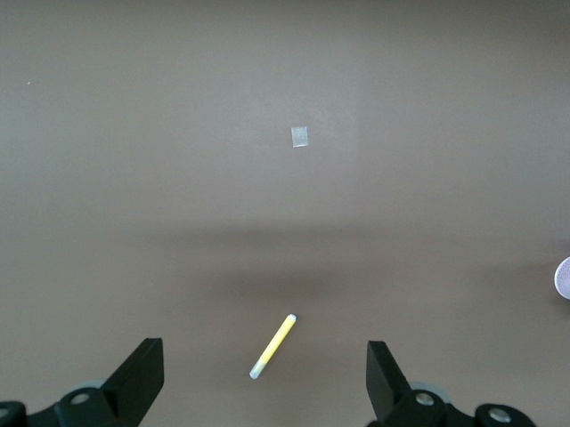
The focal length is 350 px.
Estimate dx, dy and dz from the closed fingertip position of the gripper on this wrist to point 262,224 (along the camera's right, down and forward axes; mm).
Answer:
(-31, -50, 395)

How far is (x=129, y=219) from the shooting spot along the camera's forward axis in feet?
1.823

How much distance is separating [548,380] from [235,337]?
55.7 centimetres

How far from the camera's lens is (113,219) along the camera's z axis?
1.822 feet

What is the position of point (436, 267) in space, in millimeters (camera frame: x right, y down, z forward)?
(249, 83, 574)

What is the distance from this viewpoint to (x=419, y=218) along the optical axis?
56.1cm

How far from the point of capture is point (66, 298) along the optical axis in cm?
57.5

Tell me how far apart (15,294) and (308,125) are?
22.02 inches

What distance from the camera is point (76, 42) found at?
1.687 ft

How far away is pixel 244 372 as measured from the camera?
23.56 inches

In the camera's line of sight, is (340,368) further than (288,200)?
Yes

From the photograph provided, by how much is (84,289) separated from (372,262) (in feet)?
1.585

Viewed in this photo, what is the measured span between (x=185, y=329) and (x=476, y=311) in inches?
19.62

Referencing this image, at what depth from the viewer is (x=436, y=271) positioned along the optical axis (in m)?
0.575

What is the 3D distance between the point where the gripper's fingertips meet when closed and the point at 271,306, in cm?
42.6

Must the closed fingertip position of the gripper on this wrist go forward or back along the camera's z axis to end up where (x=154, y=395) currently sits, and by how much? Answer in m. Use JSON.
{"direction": "back", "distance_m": 0.024}

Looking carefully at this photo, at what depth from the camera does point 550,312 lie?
58.9cm

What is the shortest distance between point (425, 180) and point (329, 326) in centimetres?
28.9

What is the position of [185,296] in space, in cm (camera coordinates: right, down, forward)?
(-17.1, 13.3, 57.6)

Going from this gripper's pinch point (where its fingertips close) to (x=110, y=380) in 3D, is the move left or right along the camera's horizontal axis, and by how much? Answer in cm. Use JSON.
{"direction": "left", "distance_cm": 4.9}

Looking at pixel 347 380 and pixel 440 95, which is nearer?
pixel 440 95

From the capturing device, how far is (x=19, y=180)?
54.4 centimetres

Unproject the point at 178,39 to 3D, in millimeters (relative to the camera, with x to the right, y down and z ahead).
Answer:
(-164, -268, 515)

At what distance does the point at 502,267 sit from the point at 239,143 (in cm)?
48.2

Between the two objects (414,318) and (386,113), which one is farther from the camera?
(414,318)
